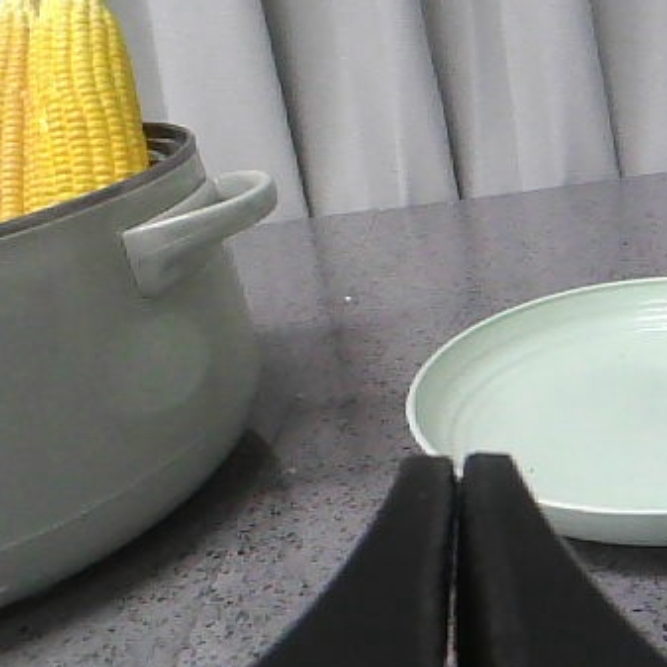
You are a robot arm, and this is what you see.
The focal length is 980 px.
As seen in the photo, from the gripper the pot at column 44, row 373 is off to the left.
Horizontal side of the corn at column 88, row 143 where the fingertips appear: right
The answer for where the pot at column 44, row 373 is vertically in the image relative to the corn at column 88, row 143 is down.
